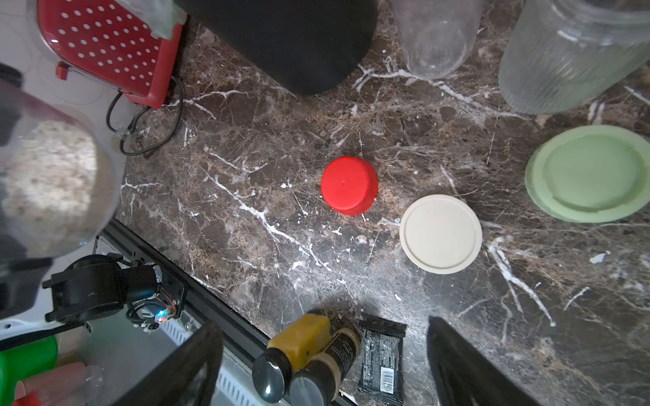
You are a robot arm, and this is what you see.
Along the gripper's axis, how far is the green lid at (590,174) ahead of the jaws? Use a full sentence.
Along the tool axis, the green lid at (590,174) sits beyond the tool tip by 0.130 m.
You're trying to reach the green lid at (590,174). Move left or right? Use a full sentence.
Compared with the jaws, the green lid at (590,174) is off to the right.
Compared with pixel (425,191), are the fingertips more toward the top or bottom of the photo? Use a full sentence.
The fingertips are nearer the bottom of the photo than pixel (425,191).
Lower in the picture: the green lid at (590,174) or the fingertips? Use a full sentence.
In the picture, the fingertips appear lower than the green lid at (590,174).
